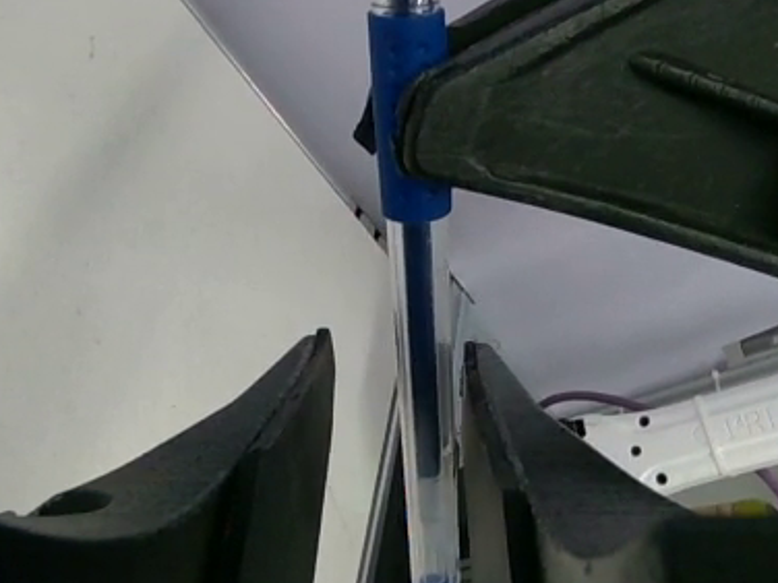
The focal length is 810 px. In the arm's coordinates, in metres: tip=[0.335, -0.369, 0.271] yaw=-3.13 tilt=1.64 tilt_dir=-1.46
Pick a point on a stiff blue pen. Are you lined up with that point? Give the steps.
Stiff blue pen: pixel (406, 21)
Where the gripper would land if lowered vertically: (397, 355)
Offset right in the image ≈ -0.052 m
Offset up in the image ≈ 0.001 m
Image right, in the arm's axes = (cos(yaw), sin(yaw)) = (cos(-3.13), sin(-3.13)) = (-1.000, -0.012)
Image up, in the arm's axes = (-sin(yaw), cos(yaw)) = (0.012, -1.000)
Move = offset right × image right + offset up × image up = -0.052 × (-1.000, -0.012) + 0.001 × (0.012, -1.000) = (0.052, 0.000) m
Goal = tip + move = (0.335, -0.369) + (0.052, 0.000) = (0.387, -0.369) m
Distance to move = √(0.052² + 0.000²) = 0.052 m
Lined up (within 0.02 m)? 0.052 ≥ 0.02, so no
